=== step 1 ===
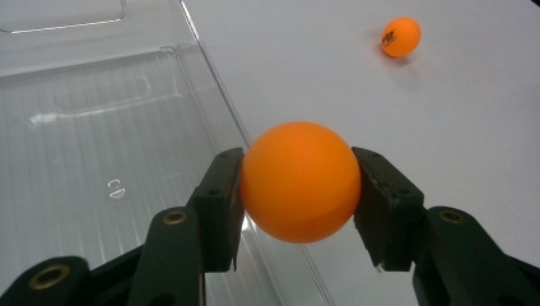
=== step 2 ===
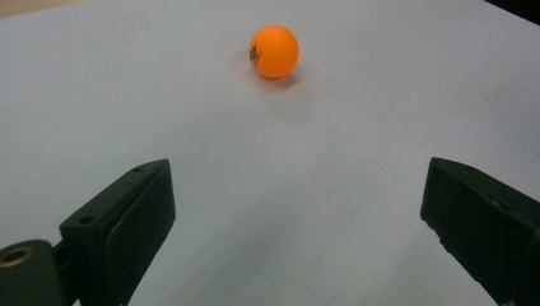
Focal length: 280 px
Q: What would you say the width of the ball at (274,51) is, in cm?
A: ~3.7 cm.
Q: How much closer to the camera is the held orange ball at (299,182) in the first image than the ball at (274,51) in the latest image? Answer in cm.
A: 13.8 cm.
